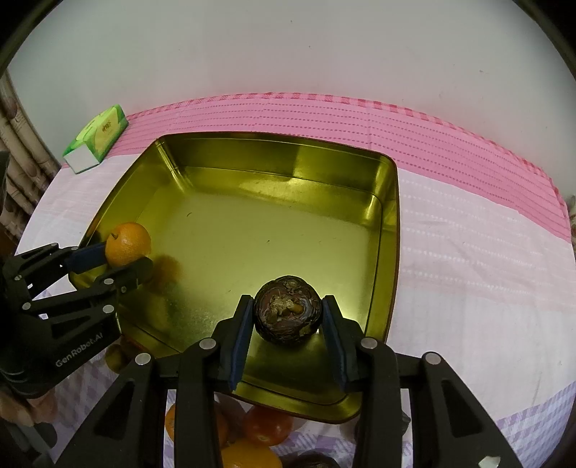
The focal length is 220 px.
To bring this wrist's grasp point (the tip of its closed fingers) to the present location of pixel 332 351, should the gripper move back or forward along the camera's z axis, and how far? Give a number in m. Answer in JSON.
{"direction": "back", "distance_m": 0.044}

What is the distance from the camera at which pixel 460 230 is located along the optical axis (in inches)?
6.57

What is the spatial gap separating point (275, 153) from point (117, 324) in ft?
0.574

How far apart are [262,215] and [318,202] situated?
0.163 feet

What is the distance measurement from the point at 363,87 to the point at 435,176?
7.22 inches

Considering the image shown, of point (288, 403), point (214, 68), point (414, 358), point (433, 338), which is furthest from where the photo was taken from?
point (214, 68)

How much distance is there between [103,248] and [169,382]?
14.2cm

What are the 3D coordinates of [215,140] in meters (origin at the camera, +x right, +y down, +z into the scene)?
(-0.067, -0.098, 0.185)

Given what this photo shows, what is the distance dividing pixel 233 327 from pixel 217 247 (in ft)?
0.327

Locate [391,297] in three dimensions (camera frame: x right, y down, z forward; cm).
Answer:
(5.2, 2.6, 9.9)

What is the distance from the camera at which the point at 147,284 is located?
16.4 centimetres

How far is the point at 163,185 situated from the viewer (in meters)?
0.220

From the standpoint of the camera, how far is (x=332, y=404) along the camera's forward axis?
4.46 inches

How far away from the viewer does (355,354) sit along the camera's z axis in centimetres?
7.3

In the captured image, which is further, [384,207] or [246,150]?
[246,150]

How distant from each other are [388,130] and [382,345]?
27.2 cm

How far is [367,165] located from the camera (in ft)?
0.524

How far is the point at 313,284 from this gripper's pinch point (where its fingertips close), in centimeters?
3.4

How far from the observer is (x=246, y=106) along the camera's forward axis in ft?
0.950

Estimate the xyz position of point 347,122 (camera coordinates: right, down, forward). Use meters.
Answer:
(0.080, -0.159, 0.252)

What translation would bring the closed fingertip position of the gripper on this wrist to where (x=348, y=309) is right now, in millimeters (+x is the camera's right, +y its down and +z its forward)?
(42, 9, 16)

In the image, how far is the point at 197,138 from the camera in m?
0.186

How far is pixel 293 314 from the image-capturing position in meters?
0.105

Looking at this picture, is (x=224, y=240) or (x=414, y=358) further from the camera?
(x=224, y=240)

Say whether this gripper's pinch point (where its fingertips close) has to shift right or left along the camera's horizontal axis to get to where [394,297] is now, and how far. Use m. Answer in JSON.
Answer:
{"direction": "right", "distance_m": 0.052}

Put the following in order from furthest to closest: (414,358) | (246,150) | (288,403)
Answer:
(246,150), (288,403), (414,358)

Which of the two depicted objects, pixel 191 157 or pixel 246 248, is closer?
pixel 246 248
